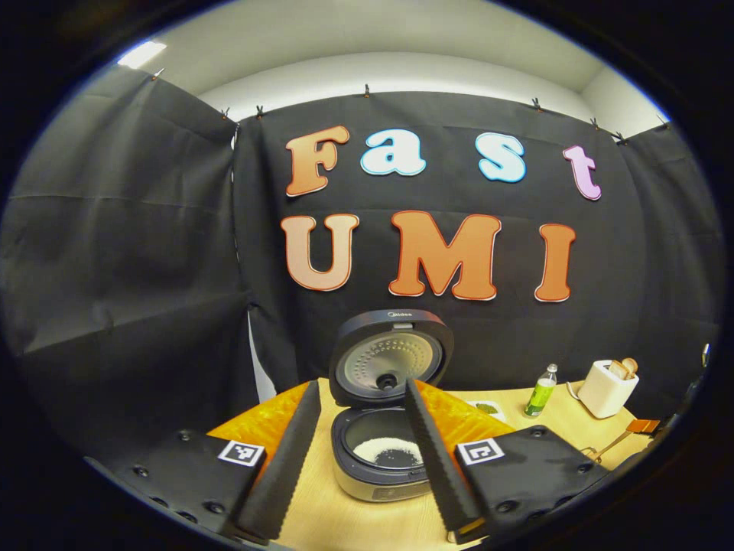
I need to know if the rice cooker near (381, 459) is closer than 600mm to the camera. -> yep
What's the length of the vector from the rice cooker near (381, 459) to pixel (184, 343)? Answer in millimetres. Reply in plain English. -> Around 725mm.
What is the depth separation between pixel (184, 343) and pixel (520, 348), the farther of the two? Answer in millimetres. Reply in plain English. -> Depth difference is 96mm.
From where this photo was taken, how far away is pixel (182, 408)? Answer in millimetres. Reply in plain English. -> About 552mm.
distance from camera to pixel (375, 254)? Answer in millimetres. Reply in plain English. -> It's roughly 821mm from the lens.
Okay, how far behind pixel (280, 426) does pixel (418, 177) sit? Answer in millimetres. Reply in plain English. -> The gap is 675mm.
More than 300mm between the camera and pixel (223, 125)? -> yep
